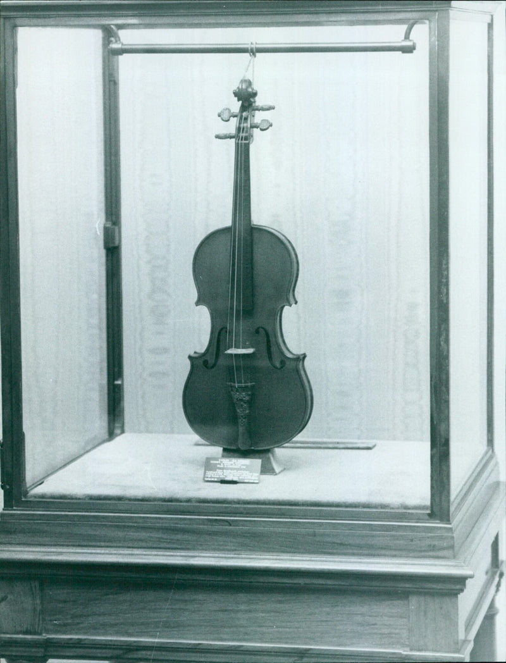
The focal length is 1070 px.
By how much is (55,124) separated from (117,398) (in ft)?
2.14

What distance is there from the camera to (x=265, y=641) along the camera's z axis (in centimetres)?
175

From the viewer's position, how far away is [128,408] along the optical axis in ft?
7.85

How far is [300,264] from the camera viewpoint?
228cm

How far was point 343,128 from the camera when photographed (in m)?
2.22

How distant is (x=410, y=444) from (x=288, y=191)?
590mm

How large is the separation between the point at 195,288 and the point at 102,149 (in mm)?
407

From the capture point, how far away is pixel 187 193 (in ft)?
7.51

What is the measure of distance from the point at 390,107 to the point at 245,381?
68cm

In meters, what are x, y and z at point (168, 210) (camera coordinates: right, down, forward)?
(-0.18, -0.26, 2.30)

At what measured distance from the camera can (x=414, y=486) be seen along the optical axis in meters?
1.82

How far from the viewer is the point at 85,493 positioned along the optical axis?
72.5 inches

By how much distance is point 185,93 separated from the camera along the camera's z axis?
2283 mm

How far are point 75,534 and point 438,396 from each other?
0.65m

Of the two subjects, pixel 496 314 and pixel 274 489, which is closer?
pixel 274 489

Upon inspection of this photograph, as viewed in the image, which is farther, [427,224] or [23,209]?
[427,224]

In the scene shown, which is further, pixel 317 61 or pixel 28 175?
pixel 317 61

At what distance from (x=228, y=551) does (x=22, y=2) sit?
96 cm

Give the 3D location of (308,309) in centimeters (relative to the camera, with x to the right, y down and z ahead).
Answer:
(12, -5, 228)

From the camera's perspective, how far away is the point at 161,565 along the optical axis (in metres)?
1.74

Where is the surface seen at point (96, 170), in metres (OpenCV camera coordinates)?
(-0.34, -0.35, 2.31)
